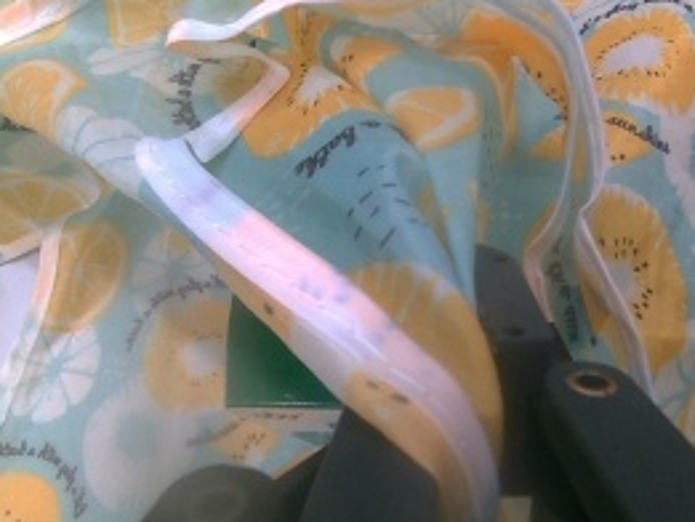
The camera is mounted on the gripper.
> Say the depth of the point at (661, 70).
184mm
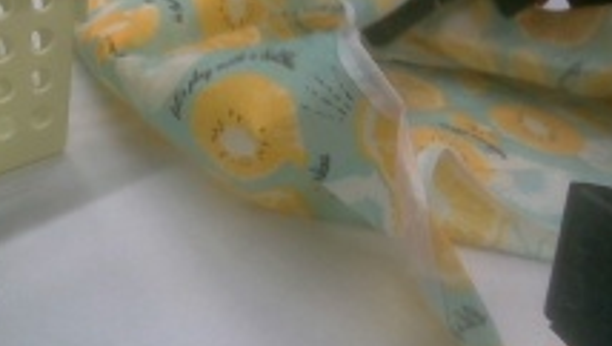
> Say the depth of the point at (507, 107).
345mm
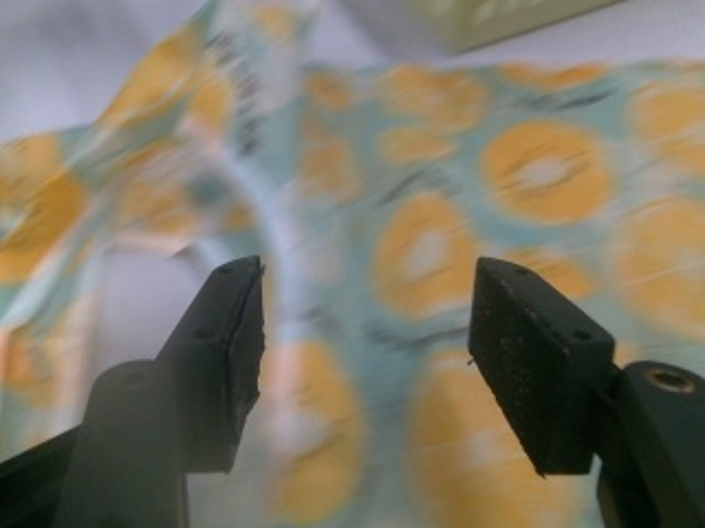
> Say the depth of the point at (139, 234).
188mm
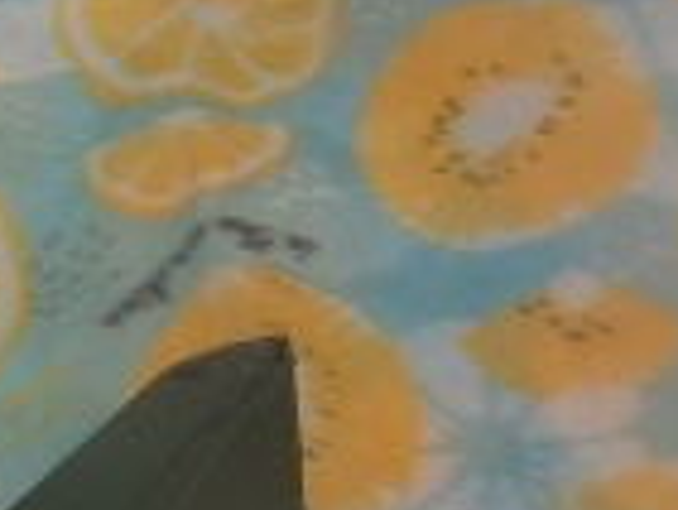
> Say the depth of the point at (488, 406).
144mm
